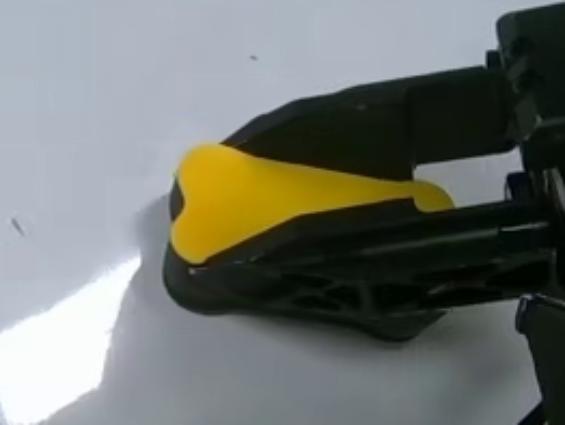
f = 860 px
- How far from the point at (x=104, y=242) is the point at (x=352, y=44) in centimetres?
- Approximately 10.4 centimeters.
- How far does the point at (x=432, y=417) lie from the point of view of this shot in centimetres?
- I'd estimate 21.0 centimeters.
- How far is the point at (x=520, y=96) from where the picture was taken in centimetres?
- 16.9 centimeters from the camera.
